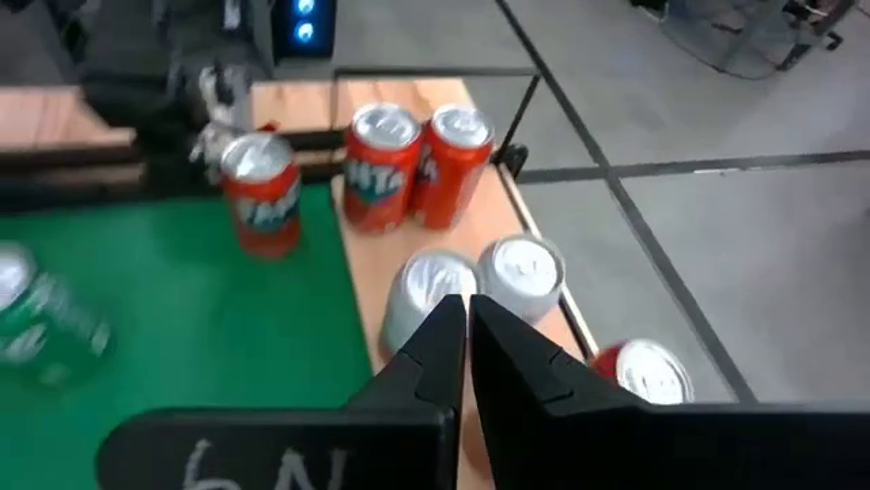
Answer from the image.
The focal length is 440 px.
Input: To centre the green can at (56, 338) by extending the frame, which side should I extend, right or left?
Output: left
Input: With scissors working down from the picture's top, which of the green can at (56, 338) or the red can at (457, 134) do they reach first?
Output: the red can
Input: Someone meant to say 'the right one' of the green can at (56, 338) and the red can at (457, 134), as the camera sees them, but said 'the left one' by mistake. Which did they intend, the green can at (56, 338) or the red can at (457, 134)?
Output: the red can
